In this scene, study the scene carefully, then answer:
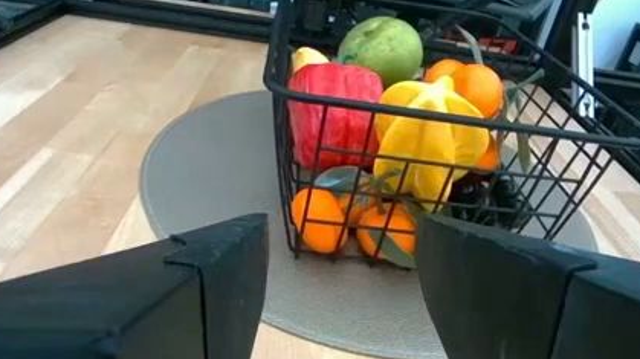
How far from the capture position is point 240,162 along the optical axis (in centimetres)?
42.9

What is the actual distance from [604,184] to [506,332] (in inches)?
20.40

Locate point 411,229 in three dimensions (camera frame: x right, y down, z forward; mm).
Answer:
(60, 33, 330)

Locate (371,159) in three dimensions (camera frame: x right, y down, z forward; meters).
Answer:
(0.033, -0.013, 0.316)

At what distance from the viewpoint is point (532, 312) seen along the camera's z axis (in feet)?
0.24

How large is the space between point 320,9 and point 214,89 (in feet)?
0.77

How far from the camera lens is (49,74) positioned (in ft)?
1.71

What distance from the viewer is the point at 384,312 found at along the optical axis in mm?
313

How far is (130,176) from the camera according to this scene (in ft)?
1.27

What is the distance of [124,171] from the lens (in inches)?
15.44

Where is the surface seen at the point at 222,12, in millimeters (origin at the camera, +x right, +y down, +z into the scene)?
(-156, -265, 768)

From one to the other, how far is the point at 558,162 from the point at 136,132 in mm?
434

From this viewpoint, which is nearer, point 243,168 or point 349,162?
point 349,162

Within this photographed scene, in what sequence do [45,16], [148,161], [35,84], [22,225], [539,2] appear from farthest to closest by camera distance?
[539,2] > [45,16] > [35,84] > [148,161] > [22,225]

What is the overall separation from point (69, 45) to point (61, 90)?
148 millimetres

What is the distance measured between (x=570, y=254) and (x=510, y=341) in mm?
16

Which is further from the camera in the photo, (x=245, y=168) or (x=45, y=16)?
(x=45, y=16)

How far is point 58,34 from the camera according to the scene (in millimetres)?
634

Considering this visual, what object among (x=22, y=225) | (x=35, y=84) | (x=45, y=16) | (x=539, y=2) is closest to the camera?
(x=22, y=225)

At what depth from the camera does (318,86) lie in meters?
0.37

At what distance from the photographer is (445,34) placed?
29.32 inches

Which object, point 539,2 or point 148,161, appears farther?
point 539,2

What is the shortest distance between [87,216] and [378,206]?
0.660 feet
